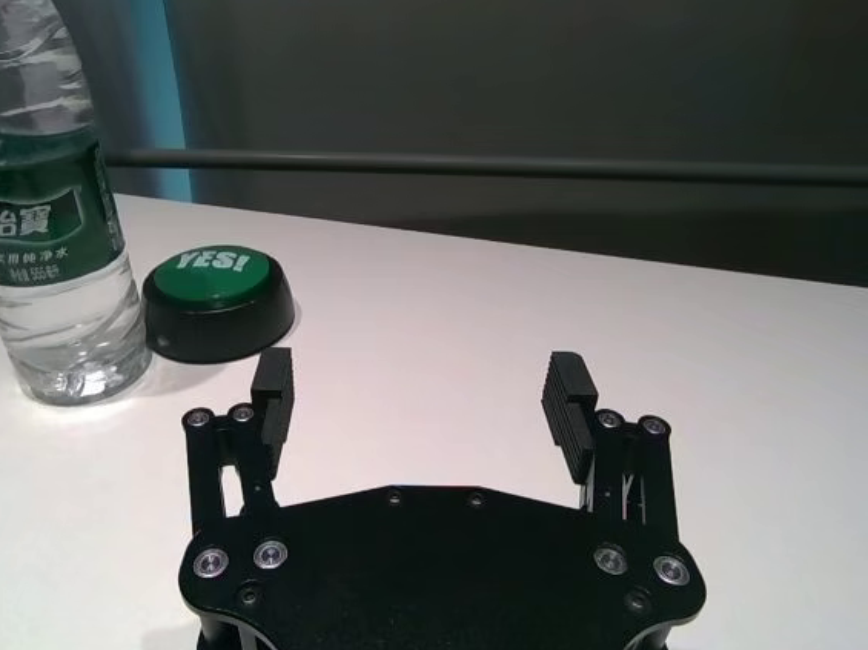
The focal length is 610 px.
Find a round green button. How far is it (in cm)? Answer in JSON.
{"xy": [225, 274], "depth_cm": 33.0}
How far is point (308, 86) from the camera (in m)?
0.900
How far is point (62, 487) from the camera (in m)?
0.246
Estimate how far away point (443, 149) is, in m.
0.917
